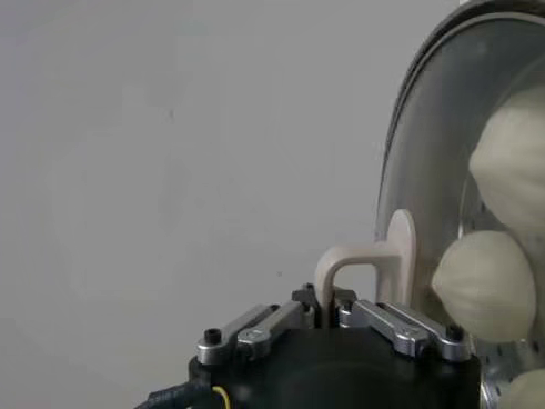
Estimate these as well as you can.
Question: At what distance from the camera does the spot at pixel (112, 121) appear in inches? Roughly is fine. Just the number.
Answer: 20

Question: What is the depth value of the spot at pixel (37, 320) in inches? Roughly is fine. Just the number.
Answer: 21

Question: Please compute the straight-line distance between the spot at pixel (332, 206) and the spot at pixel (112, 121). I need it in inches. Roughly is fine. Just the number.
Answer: 12

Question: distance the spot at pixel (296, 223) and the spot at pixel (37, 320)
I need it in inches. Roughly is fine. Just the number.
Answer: 15

